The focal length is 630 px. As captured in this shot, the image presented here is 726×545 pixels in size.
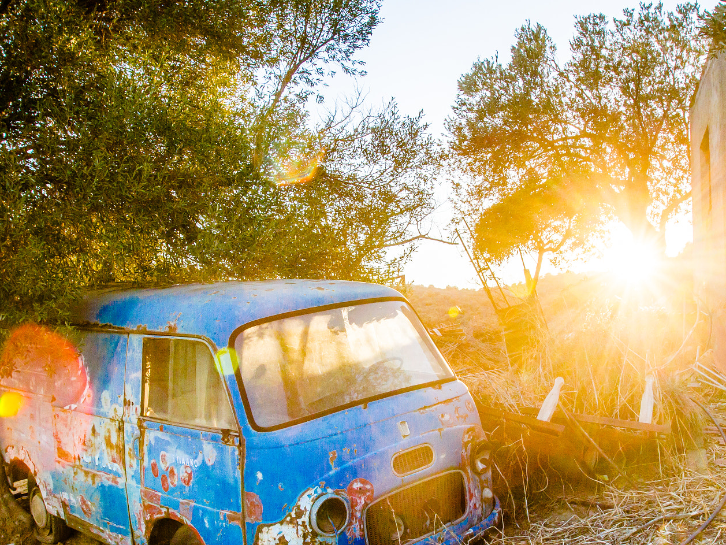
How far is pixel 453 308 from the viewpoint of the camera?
52.3 ft

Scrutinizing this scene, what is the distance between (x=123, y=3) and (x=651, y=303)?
7.53 metres

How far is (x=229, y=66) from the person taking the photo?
815cm

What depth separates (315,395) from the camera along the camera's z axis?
13.2 feet

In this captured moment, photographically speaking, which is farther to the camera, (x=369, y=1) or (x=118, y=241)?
(x=369, y=1)

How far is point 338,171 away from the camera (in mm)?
10314

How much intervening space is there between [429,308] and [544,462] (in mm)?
12392

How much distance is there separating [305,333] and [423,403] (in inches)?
36.4

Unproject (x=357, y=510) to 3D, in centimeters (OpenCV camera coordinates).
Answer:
(-3, 141, 368)

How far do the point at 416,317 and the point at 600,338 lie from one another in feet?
7.34

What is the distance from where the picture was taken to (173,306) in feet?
14.6

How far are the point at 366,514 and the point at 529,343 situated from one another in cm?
341

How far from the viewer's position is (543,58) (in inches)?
578

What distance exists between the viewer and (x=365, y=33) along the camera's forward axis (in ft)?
36.0

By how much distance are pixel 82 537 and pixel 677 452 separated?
546cm

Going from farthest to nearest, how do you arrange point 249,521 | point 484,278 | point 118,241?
point 484,278 → point 118,241 → point 249,521

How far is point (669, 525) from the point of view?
4251mm

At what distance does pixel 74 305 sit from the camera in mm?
5407

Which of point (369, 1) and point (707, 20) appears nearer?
point (707, 20)

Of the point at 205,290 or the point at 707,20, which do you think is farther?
the point at 707,20

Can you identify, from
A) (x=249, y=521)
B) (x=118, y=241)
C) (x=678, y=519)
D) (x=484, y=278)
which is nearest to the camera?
(x=249, y=521)

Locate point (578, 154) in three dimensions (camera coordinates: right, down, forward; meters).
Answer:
(5.01, -2.71, 14.66)

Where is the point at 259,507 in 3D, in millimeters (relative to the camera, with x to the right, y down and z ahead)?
(-587, 1344, 3568)
